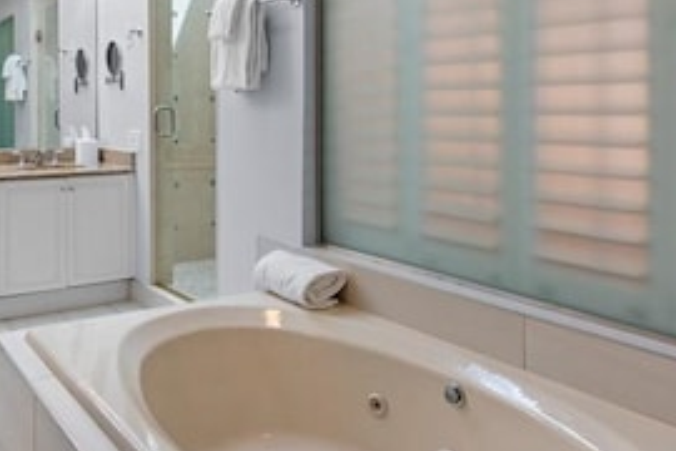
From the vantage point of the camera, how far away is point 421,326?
2212 millimetres

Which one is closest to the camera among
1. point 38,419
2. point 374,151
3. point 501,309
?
point 38,419

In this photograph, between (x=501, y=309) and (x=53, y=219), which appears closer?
(x=501, y=309)

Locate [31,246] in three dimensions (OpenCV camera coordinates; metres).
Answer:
(-1.61, 0.13, 3.36)

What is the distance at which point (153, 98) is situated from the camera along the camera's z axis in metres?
3.45

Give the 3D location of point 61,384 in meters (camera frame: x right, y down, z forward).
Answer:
(-0.70, 0.40, 1.67)

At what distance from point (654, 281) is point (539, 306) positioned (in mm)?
282

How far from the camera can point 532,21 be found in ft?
6.23

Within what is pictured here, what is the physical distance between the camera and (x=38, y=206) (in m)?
3.37

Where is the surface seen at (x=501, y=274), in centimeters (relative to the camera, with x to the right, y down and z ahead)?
(41, 11, 208)

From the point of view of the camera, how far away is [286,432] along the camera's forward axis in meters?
2.17

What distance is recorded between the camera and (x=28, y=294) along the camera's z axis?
3.39 m

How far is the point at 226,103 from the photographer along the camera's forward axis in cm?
288

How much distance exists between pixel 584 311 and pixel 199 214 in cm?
244

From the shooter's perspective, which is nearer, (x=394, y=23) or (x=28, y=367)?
(x=28, y=367)

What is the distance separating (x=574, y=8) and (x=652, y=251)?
59 cm

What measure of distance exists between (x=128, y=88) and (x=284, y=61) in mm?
1411

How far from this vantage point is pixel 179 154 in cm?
369

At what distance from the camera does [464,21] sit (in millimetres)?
2055

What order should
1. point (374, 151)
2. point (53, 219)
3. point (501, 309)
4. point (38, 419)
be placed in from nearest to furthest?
point (38, 419) → point (501, 309) → point (374, 151) → point (53, 219)

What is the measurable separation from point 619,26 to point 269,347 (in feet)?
4.19

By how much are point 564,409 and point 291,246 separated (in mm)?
1131

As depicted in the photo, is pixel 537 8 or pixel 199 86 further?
pixel 199 86
